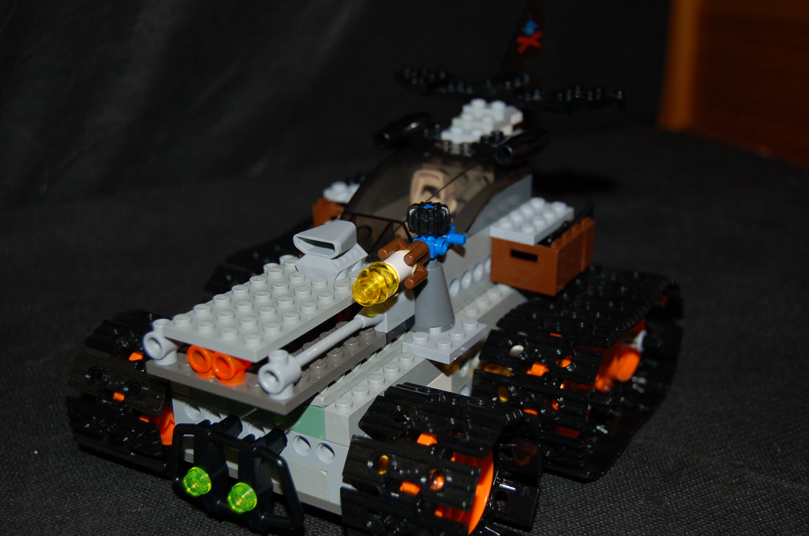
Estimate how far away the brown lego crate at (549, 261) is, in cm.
36.9
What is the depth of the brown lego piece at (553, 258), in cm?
36.9
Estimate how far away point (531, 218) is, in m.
0.36
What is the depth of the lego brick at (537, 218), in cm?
36.6
